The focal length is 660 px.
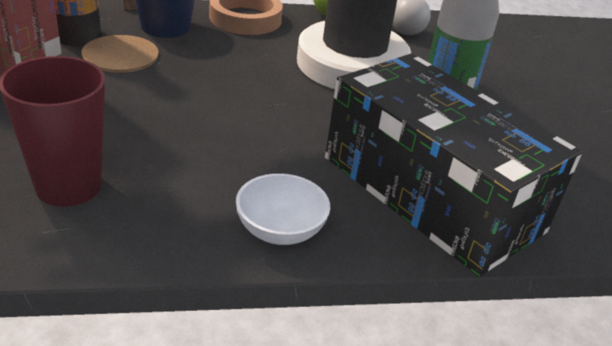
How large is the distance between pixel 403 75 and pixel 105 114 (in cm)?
31.6

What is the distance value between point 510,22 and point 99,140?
70.2cm

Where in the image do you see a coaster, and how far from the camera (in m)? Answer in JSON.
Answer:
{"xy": [120, 53], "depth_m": 0.809}

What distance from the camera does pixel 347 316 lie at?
1.719 meters

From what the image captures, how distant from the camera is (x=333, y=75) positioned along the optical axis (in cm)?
78.6

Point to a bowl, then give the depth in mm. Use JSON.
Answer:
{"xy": [282, 208], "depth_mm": 608}

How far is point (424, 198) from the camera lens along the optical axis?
58.9cm

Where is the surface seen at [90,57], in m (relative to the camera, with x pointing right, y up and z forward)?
(-0.257, 0.138, 0.793)

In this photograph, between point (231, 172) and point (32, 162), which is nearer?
point (32, 162)

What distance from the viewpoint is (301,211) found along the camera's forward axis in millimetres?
604

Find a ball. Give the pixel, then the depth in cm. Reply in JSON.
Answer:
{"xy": [411, 14], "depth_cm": 90.8}

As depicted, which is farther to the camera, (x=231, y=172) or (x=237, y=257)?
(x=231, y=172)

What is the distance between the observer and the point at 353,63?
30.92 inches

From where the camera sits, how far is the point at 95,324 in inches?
63.72

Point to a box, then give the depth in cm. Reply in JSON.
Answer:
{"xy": [448, 159], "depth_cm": 55.1}

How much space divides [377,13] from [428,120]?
233 millimetres

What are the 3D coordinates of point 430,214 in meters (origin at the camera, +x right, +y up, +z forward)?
(0.111, -0.037, 0.590)

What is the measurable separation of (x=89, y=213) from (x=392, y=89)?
29.6 cm

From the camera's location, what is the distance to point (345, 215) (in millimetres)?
616

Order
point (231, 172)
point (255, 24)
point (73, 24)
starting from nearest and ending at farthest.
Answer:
point (231, 172) < point (73, 24) < point (255, 24)

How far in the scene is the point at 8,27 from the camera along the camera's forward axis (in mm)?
693
